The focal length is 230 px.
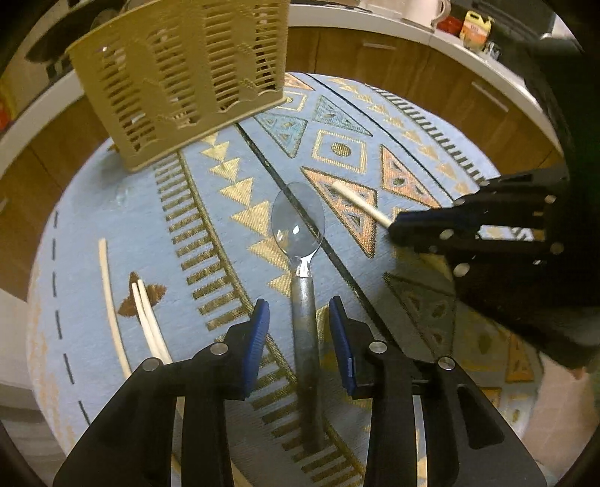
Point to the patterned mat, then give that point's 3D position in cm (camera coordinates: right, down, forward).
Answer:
[113, 209], at (-16.4, -3.4, 15.2)

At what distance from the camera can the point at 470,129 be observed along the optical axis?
20.80 inches

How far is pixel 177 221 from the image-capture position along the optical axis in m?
0.150

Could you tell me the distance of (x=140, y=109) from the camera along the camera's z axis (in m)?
0.125

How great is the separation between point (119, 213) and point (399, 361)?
21.8cm

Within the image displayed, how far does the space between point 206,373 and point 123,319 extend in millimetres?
106

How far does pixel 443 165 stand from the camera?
19.5 centimetres

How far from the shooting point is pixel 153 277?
0.433 ft

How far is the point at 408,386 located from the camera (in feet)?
0.184

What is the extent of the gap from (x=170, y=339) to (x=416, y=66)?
92.6 cm

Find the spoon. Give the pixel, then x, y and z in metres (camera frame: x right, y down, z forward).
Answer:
(300, 270), at (0.000, 0.013, 0.139)

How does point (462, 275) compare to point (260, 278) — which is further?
point (260, 278)

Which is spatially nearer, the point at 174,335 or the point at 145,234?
the point at 174,335

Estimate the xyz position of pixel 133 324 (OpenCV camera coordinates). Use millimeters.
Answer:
(-110, 50, 118)

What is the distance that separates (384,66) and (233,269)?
2.351ft

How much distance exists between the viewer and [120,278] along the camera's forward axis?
129mm

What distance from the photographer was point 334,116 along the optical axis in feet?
0.691

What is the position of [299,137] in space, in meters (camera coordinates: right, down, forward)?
(-0.001, -0.100, 0.192)

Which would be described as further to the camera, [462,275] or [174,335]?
[174,335]
